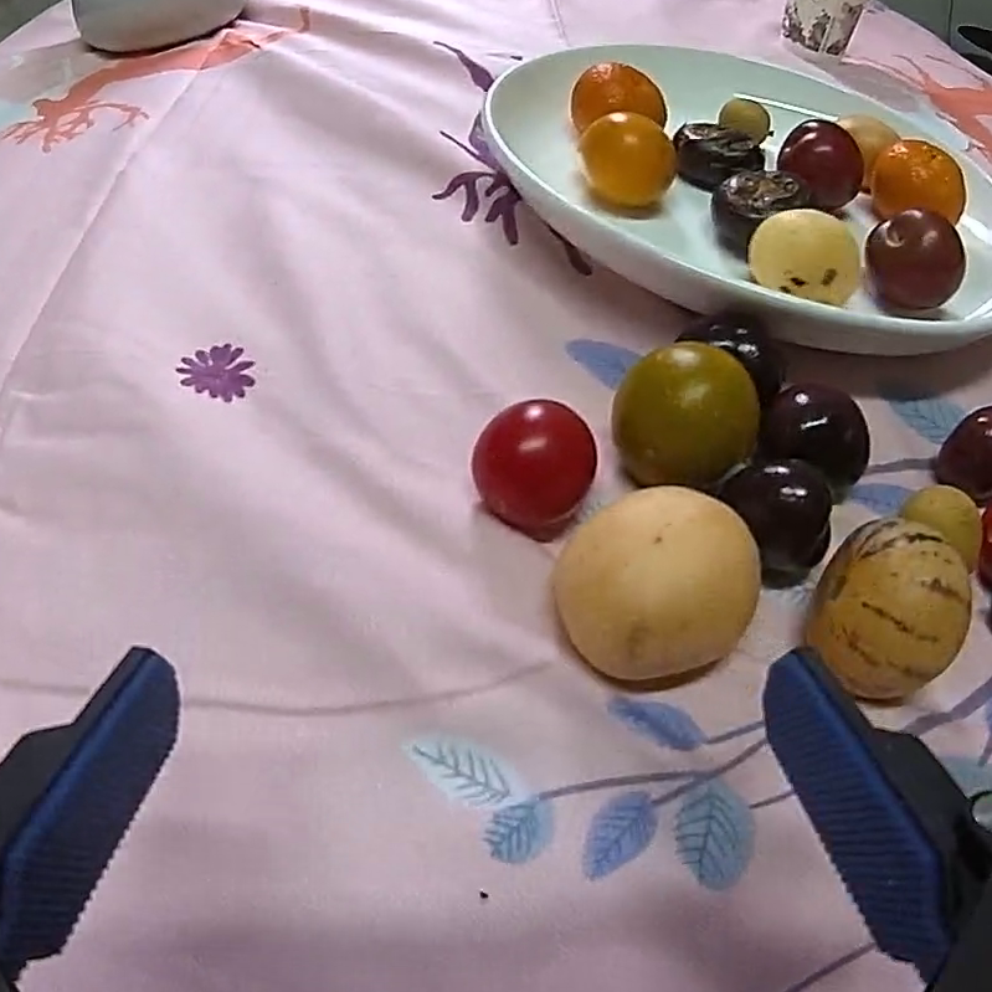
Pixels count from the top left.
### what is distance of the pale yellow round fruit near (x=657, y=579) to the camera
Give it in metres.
roughly 0.149 m

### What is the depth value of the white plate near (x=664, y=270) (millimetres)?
roughly 224 mm

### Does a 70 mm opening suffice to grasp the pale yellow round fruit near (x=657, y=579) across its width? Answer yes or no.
yes

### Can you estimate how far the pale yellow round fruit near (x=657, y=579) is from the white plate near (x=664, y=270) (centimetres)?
roughly 11.2 cm

